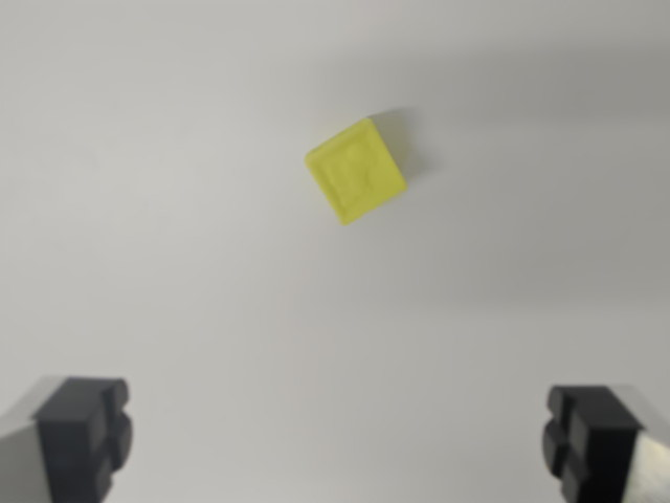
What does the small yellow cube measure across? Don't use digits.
Five centimetres.
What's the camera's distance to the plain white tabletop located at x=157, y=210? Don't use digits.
Forty-two centimetres.
